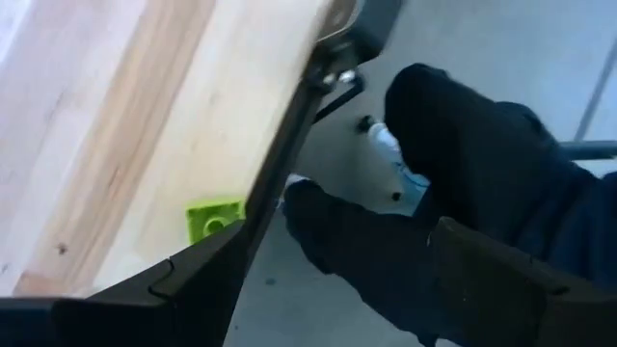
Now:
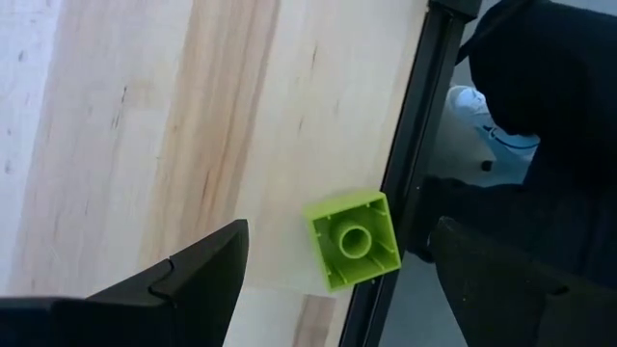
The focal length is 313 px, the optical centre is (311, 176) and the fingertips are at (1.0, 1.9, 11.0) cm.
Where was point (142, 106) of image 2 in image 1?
[73, 106]
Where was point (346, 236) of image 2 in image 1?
[210, 225]
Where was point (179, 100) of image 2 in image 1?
[104, 110]
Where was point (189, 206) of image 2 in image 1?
[97, 191]
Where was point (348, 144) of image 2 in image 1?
[227, 163]
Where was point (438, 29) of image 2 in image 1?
[304, 96]
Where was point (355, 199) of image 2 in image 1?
[222, 199]
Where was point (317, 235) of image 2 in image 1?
[188, 221]
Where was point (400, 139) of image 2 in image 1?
[268, 166]
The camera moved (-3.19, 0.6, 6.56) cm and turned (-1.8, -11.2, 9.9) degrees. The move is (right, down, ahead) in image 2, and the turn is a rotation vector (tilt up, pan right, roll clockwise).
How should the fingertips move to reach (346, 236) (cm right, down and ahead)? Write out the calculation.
In image 1: (210, 225)
Lens distortion: small
Without the rotation = (210, 225) rotated by (1.8, 11.2, -9.9) degrees = (283, 224)
Shift in x = 283 - 346 = -63 px
Pixels from centre = 283 - 311 = -28 px
Depth = (focal length * move right - pixels from centre * move ahead) / shift = (313 * (-3.19) - (-28) * 6.56) / (-63) = (-998.47 - (-183.68)) / (-63) = -814.79 / (-63) = 12.9 cm
Right of the camera = (x - centre x) * depth / focal length = (346 - 311) * 12.9 / 313 = 1.4 cm
Down from the camera = (y - centre y) * depth / focal length = (236 - 176) * 12.9 / 313 = 2.5 cm
Offset = (right, down, depth) - fingertips = (1.4, 2.5, 12.9) - (1.0, 1.9, 11.0) = (0.4, 0.6, 1.9) cm
Between the fingers? no
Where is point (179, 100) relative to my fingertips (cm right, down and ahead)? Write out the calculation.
In image 1: (104, 110)
Lens distortion: small
Without the rotation = (104, 110) rotated by (1.8, 11.2, -9.9) degrees = (174, 135)
Shift in y = 135 - 100 = 35 px
Pixels from centre = 135 - 176 = -41 px
Depth = (focal length * move down - pixels from centre * move ahead) / shift = (313 * 0.6 - (-41) * 6.56) / 35 = (187.8 - (-268.96)) / 35 = 456.76 / 35 = 13.1 cm
Right of the camera = (x - centre x) * depth / focal length = (179 - 311) * 13.1 / 313 = -5.5 cm
Down from the camera = (y - centre y) * depth / focal length = (100 - 176) * 13.1 / 313 = -3.2 cm
Offset = (right, down, depth) - fingertips = (-5.5, -3.2, 13.1) - (1.0, 1.9, 11.0) = (-6.5, -5.1, 2.1) cm
Between the fingers? no
